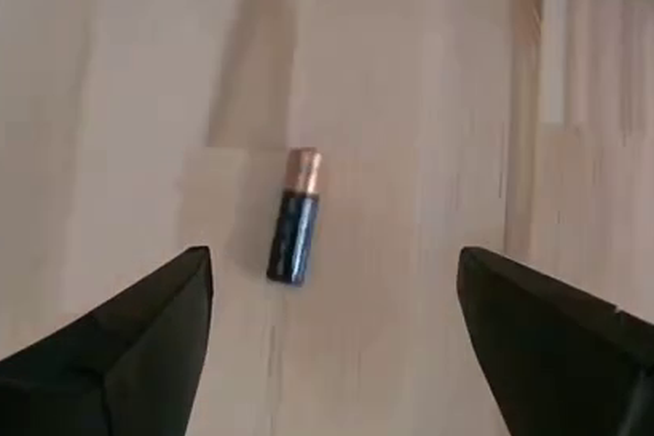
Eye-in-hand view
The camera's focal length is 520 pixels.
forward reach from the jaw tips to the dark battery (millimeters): 81
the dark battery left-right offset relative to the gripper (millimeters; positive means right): -8
